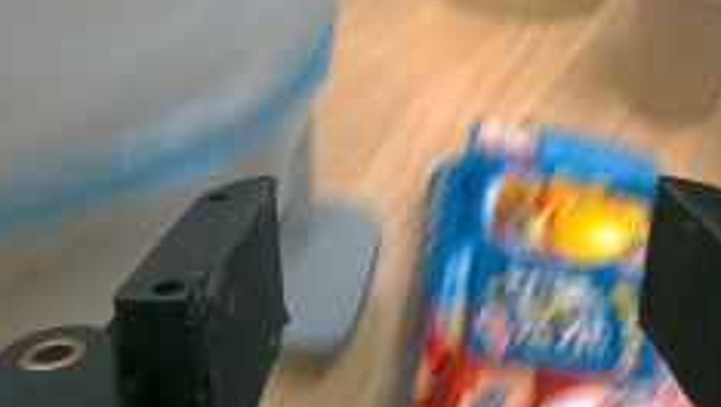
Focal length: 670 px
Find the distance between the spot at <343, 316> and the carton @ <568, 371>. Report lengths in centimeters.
About 7.8 cm apart.
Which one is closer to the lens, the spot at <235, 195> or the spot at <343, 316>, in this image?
That's the spot at <235, 195>.
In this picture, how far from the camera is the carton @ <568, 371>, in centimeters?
20.5 cm.
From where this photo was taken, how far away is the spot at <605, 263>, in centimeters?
The spot at <605, 263> sits about 24.1 cm away.
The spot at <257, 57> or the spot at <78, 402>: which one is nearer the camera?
The closer one is the spot at <78, 402>.
